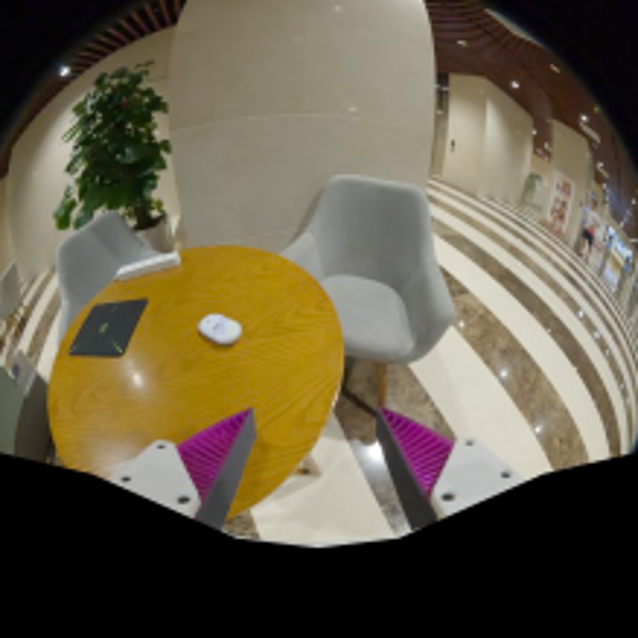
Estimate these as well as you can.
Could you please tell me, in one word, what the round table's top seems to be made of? Wood
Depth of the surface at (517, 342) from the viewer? 157.3 centimetres.
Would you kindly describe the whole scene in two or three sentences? A round table with a yellowish-brown wood-grain top stands in a lobby-like space, with a flat black item and a small white rounded object on it. Grey chairs are placed around it, and a leafy green plant and a broad cream column stand behind. The shiny floor has cream and brown stripes, and two gripper fingers with magenta ridged pads reach in from the bottom.
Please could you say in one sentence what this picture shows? The picture shows a gripper in front of a round table with grey chairs, in an indoor area with a striped floor and a leafy plant.
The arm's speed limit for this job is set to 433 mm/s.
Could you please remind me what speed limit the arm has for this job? The arm's speed limit is 433 mm/s.
